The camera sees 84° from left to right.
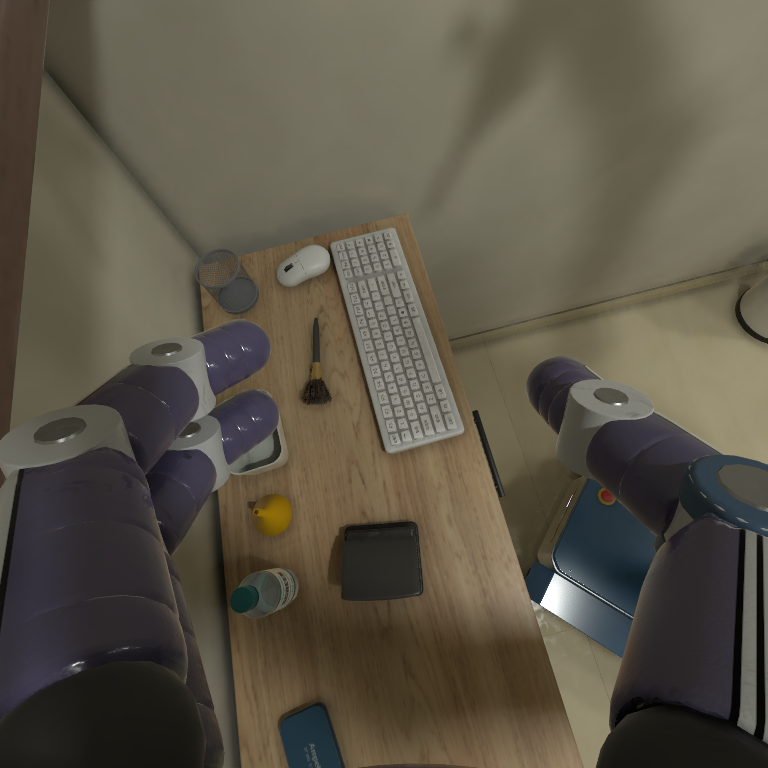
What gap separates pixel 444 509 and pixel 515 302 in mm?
994

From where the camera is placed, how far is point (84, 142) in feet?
2.00

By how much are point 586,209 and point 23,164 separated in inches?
46.71

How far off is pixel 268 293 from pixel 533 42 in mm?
612

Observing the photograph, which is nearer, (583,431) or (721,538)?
(721,538)

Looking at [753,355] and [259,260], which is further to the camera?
[753,355]

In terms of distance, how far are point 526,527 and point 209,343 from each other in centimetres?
152.4

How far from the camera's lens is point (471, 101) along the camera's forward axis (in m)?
0.74

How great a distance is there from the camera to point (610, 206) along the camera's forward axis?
1.10 metres

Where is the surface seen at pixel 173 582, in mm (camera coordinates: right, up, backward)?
(-38, -36, -77)

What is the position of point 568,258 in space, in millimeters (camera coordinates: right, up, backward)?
(556, 378, -1283)

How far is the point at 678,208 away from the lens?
3.852 ft

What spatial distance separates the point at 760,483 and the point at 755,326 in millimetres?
1981

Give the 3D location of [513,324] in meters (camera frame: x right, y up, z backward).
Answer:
(0.492, 0.226, -1.620)

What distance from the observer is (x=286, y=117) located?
69.2 cm

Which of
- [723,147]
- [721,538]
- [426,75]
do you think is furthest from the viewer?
[723,147]

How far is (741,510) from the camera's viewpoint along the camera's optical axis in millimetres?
68

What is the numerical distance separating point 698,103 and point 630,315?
36.54 inches

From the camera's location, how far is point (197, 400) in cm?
9.8

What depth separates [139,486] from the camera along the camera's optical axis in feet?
0.22

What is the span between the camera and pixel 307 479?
28.01 inches

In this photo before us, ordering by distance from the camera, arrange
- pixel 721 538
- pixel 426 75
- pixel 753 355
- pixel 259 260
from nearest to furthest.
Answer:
pixel 721 538 → pixel 426 75 → pixel 259 260 → pixel 753 355

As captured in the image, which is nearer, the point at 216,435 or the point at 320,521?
the point at 216,435
